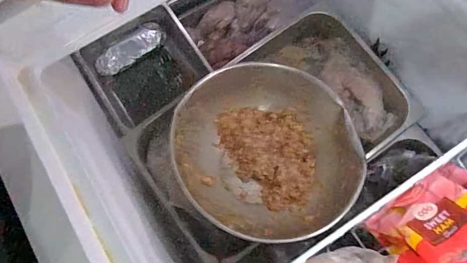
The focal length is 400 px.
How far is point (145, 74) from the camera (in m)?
0.96
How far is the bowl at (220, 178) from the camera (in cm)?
71.8
